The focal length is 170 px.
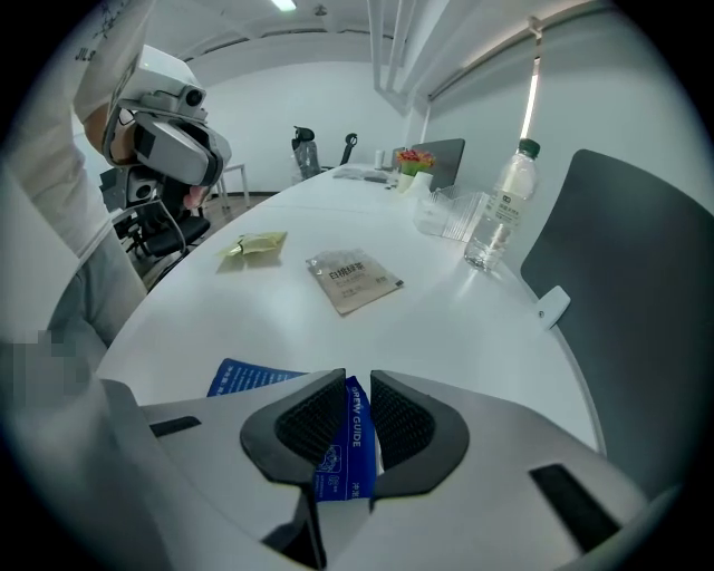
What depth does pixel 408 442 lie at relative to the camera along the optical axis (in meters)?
0.060

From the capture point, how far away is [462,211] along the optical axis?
28.8cm

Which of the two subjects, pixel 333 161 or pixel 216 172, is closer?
pixel 216 172

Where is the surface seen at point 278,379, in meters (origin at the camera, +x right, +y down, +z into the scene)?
(-0.057, 0.066, 0.107)

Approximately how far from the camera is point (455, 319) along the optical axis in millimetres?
169

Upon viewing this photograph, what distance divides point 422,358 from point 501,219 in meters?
0.231

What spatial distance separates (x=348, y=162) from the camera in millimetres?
2482

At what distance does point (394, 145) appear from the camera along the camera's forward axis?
2257 mm

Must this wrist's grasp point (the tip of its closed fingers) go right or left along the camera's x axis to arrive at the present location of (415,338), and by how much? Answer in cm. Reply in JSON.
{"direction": "right", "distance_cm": 6.1}

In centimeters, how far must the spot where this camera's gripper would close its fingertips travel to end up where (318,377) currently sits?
2.1

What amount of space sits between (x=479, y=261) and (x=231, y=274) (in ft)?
1.219

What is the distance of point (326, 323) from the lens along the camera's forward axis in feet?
0.498

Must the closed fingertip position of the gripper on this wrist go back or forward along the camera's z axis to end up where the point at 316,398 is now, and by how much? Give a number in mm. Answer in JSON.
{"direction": "back", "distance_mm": 36}

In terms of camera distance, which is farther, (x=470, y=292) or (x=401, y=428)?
(x=470, y=292)

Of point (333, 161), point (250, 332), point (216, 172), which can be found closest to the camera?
point (216, 172)

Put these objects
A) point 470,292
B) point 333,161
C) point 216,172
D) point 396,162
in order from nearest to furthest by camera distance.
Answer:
point 216,172
point 470,292
point 396,162
point 333,161

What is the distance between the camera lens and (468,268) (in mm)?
252

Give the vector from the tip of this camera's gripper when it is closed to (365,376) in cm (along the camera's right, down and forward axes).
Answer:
(1.3, 1.4, 1.3)

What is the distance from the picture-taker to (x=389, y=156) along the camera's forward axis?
2382mm

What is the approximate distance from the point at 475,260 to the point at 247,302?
33.6 centimetres

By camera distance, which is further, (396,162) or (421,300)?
(396,162)

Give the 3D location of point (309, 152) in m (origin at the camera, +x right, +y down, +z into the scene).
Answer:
(-0.534, -1.526, 1.564)

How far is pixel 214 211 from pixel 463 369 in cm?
369.1

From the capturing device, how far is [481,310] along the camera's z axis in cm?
18.2

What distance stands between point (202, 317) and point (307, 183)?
671 mm

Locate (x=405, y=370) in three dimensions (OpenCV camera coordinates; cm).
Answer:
(3.9, 6.7, 12.5)
